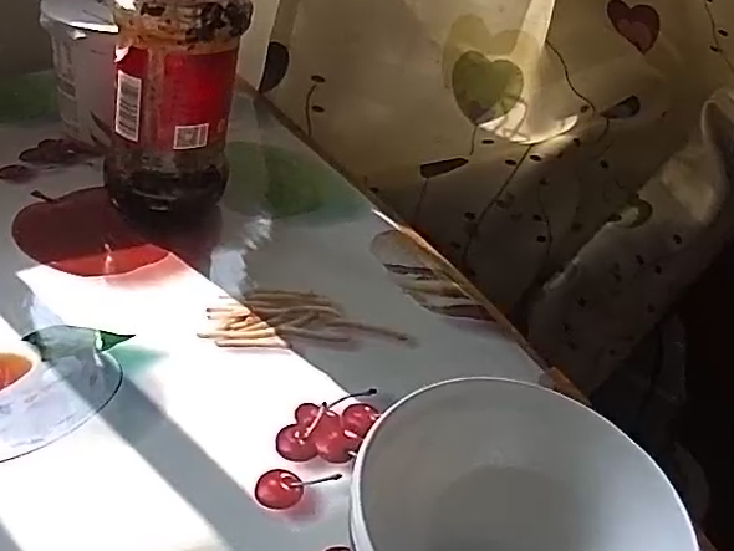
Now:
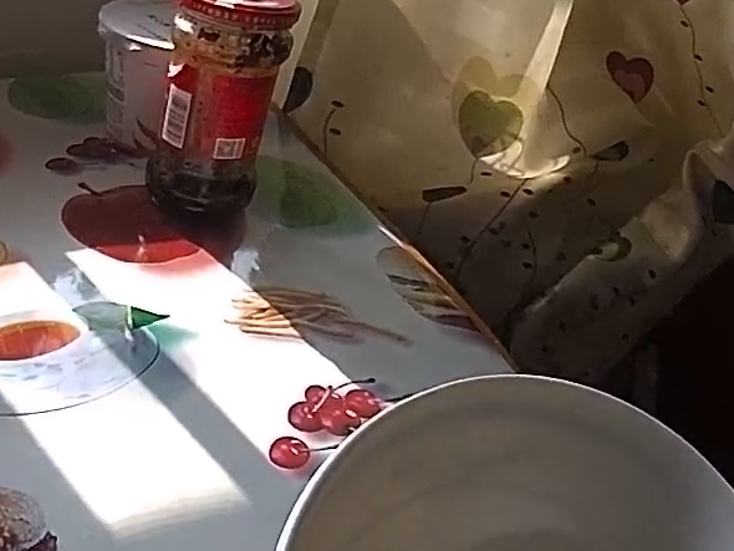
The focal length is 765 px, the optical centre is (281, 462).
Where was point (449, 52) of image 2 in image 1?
[435, 12]
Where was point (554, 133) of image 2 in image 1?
[558, 92]
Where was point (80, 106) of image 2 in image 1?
[34, 107]
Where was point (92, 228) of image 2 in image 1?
[47, 241]
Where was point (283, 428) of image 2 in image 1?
[270, 459]
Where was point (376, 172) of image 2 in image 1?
[366, 149]
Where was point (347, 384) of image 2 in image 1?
[344, 399]
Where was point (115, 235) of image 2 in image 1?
[72, 247]
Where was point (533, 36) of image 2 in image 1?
out of view
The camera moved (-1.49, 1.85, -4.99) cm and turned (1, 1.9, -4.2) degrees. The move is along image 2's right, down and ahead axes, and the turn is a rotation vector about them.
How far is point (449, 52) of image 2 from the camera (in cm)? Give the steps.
Same point in image 1: (435, 12)
Lens distortion: too large to triangulate
Depth by eye ≈ 49.8 cm
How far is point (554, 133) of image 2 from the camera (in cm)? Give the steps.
Same point in image 1: (558, 92)
Lens distortion: too large to triangulate
Depth by eye ≈ 53.8 cm
